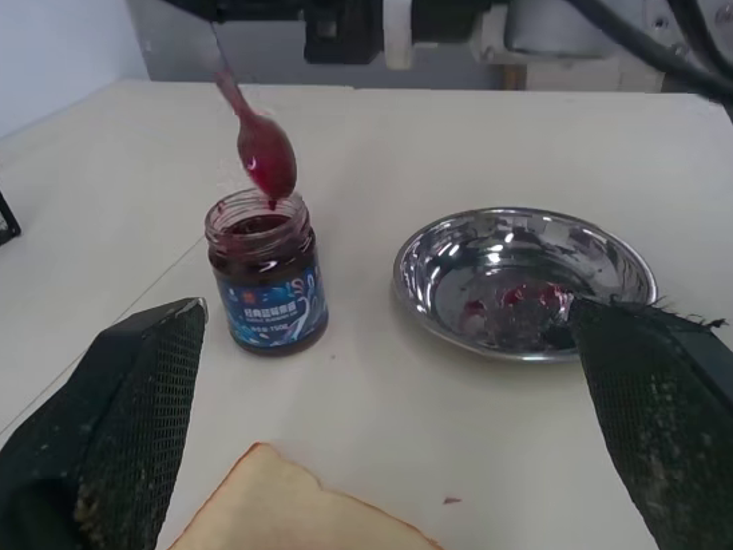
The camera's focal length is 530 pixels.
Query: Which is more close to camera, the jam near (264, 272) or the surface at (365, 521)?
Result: The surface at (365, 521) is closest.
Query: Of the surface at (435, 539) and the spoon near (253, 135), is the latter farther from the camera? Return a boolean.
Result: true
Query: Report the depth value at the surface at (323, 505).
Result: The surface at (323, 505) sits about 207 millimetres away.
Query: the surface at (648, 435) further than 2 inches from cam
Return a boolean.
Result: true
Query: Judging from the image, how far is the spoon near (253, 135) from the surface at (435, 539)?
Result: I get 190 millimetres.
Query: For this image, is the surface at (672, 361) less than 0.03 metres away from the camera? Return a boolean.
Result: false
